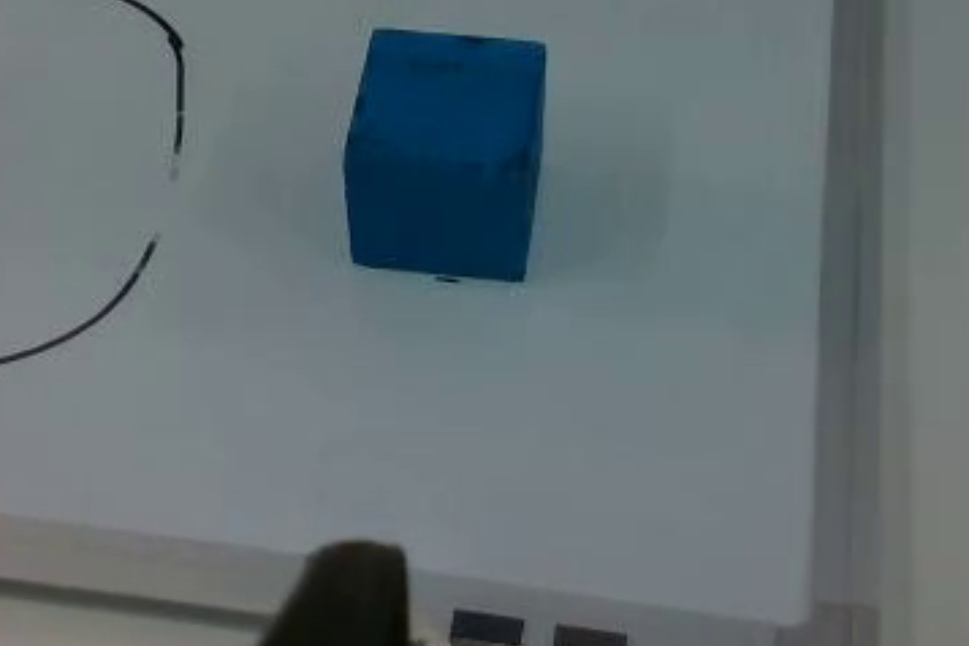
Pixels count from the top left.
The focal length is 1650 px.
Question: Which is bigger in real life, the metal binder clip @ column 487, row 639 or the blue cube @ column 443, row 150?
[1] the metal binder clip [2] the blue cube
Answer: 2

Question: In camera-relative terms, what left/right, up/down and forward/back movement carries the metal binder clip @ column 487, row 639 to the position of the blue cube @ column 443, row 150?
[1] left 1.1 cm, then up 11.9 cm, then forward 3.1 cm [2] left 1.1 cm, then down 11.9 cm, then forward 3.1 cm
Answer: 1

